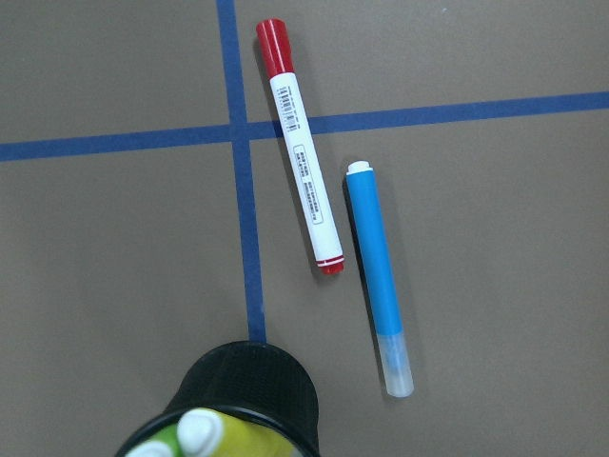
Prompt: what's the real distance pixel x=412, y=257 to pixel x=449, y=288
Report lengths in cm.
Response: ~2.8 cm

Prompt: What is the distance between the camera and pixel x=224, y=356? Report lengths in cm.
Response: ~23.6 cm

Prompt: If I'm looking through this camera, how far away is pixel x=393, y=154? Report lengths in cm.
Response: ~25.5 cm

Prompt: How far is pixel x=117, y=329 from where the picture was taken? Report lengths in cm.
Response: ~25.2 cm

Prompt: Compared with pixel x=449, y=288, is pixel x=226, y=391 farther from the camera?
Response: no

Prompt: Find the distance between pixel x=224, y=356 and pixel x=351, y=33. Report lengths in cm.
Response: ~19.5 cm

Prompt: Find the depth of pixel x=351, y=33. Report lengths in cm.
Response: ~25.3 cm

